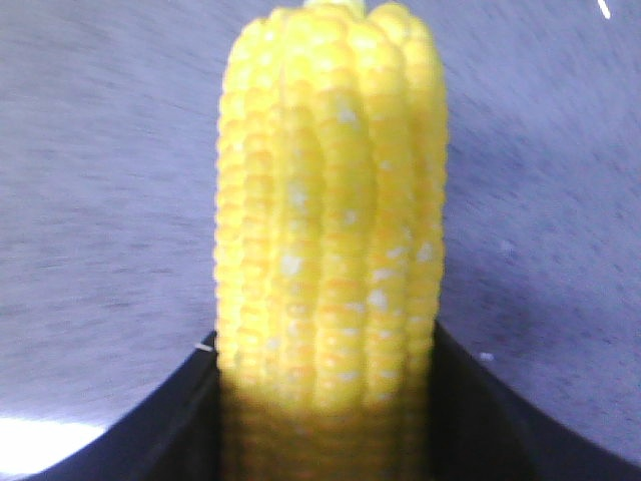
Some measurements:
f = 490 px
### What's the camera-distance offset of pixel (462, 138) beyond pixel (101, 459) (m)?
0.177

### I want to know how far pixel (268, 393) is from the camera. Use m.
0.094

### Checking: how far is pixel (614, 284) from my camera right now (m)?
0.240

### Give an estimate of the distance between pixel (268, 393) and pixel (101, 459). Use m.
0.034

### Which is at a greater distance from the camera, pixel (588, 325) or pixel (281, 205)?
pixel (588, 325)

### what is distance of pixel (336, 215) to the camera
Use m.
0.092

